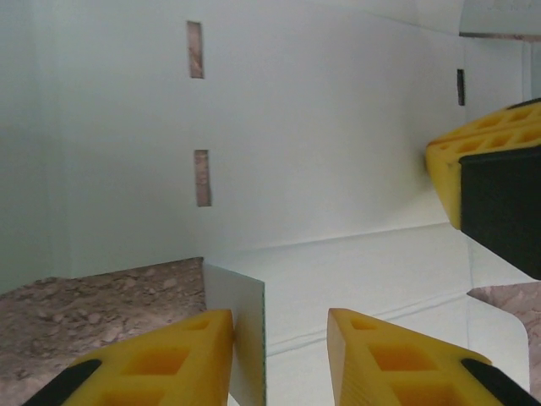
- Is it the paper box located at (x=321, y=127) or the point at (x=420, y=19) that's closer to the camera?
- It looks like the paper box located at (x=321, y=127) is nearer.
